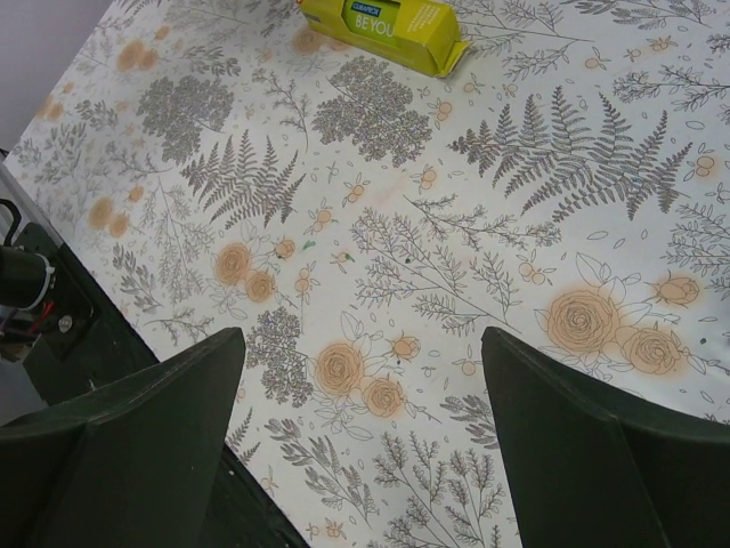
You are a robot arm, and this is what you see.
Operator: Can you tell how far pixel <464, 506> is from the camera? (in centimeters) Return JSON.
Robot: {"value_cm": 28.0}
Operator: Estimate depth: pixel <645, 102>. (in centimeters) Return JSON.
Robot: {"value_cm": 29.8}
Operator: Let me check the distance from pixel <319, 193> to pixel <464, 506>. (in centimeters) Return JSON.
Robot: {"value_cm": 26.3}
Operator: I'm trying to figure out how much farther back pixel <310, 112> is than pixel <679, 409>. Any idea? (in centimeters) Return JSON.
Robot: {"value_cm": 16.8}
